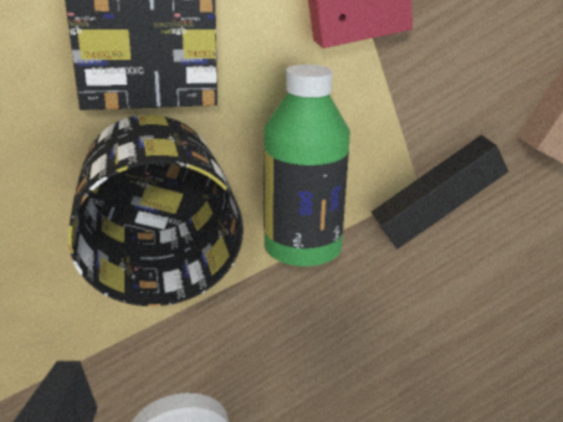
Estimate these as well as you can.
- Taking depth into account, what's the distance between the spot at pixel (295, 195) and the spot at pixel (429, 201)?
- approx. 12.8 cm
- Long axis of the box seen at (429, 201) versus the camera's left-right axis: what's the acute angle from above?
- approx. 33 degrees
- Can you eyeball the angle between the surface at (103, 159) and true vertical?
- approx. 2 degrees
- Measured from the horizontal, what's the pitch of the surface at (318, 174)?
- approx. 1 degree
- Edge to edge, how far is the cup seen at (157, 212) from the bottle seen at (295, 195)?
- approx. 2.8 cm
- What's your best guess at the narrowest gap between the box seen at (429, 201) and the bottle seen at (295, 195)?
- approx. 3.6 cm
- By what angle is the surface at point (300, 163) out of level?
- approx. 24 degrees
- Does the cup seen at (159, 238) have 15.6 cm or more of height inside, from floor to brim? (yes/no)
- no
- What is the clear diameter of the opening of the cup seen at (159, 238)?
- approx. 9.5 cm
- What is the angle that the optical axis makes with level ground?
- approx. 58 degrees
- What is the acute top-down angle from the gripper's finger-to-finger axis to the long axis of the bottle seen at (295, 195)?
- approx. 88 degrees
